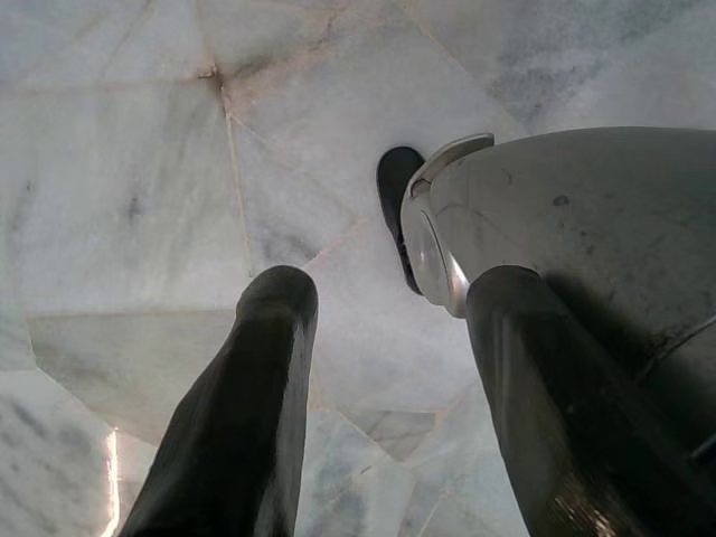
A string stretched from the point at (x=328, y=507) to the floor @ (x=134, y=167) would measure 56.9 centimeters.
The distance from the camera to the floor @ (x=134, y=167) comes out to 59.0 centimeters.
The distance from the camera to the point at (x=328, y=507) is 69.2 centimeters.
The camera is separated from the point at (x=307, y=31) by 53.3 centimeters.
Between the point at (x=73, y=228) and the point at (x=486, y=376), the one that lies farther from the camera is the point at (x=73, y=228).
